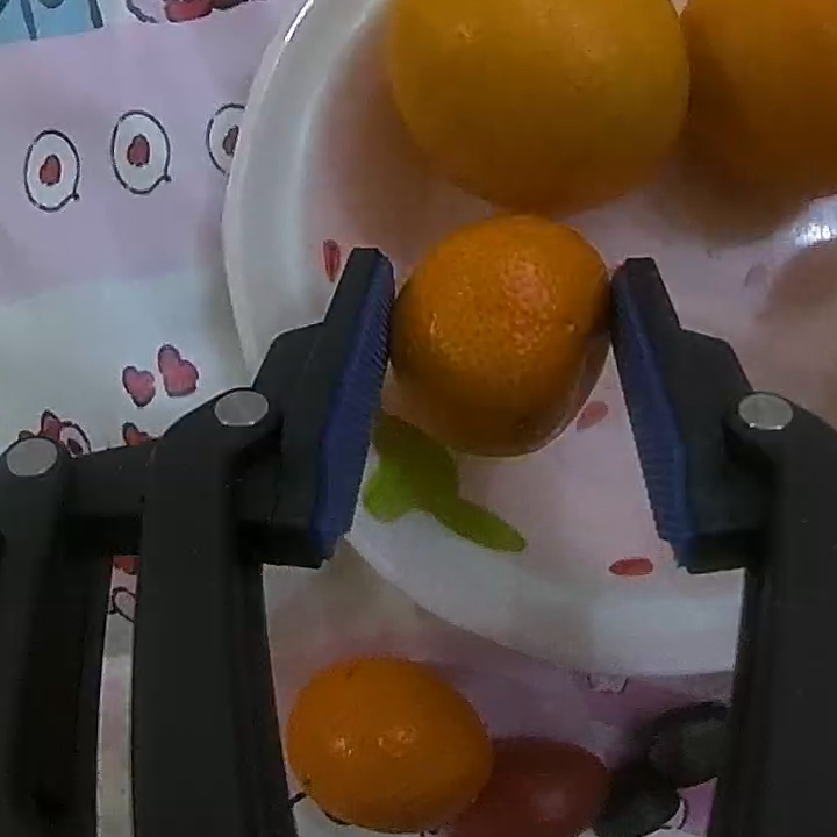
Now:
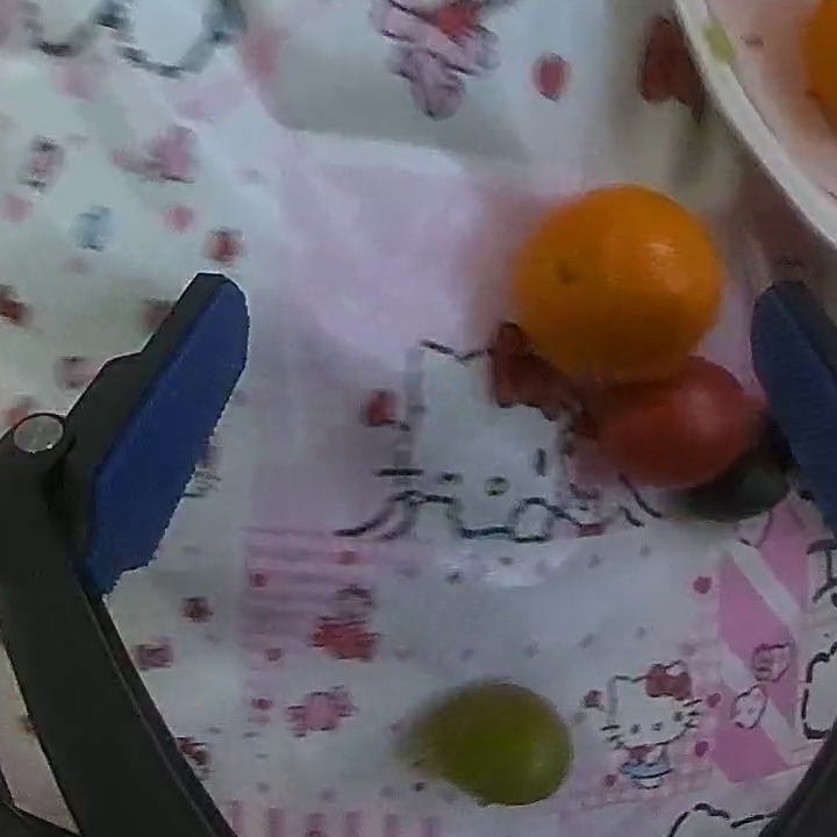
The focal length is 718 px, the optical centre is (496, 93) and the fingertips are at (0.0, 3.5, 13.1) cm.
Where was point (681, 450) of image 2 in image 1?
[530, 830]
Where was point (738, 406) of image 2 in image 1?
[584, 780]
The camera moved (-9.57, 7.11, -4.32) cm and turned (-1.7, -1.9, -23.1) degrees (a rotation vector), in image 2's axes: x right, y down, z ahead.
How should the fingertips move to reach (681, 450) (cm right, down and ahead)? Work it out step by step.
Same point in image 1: (530, 830)
Lens distortion: too large to triangulate
Depth ≈ 13.9 cm
Right of the camera ≈ 4.0 cm
Down from the camera ≈ 7.8 cm
Offset = (right, down, depth) - fingertips = (4.0, 7.8, 13.9) - (0.0, 3.5, 13.1) = (4.0, 4.3, 0.8) cm
Would closing now pinch that exact spot? no
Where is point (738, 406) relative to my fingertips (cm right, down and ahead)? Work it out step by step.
Same point in image 1: (584, 780)
Lens distortion: too large to triangulate
Depth ≈ 14.8 cm
Right of the camera ≈ 5.6 cm
Down from the camera ≈ 7.2 cm
Offset = (right, down, depth) - fingertips = (5.6, 7.2, 14.8) - (0.0, 3.5, 13.1) = (5.6, 3.7, 1.7) cm
Would closing now pinch that exact spot? no
